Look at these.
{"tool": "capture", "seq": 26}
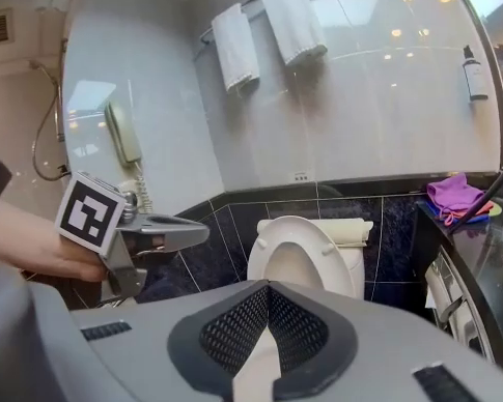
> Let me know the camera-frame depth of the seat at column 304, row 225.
That's 0.410 meters.
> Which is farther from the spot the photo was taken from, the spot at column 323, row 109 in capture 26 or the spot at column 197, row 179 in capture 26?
The spot at column 197, row 179 in capture 26 lies farther out.
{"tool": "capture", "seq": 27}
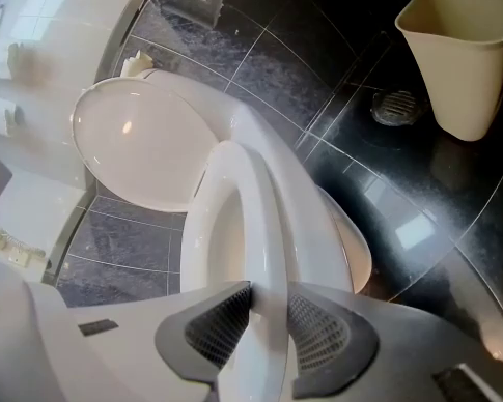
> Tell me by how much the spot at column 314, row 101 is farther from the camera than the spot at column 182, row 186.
0.164 meters farther.
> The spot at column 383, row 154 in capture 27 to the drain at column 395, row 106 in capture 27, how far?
It's about 0.180 meters.
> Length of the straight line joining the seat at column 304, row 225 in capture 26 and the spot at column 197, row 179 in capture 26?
roughly 0.488 meters
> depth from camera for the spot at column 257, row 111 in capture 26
Depth: 0.555 meters.
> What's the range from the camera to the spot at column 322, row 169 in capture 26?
I'd say 0.505 meters.
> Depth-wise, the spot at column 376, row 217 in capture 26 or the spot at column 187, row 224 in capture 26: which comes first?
The spot at column 187, row 224 in capture 26 is closer.
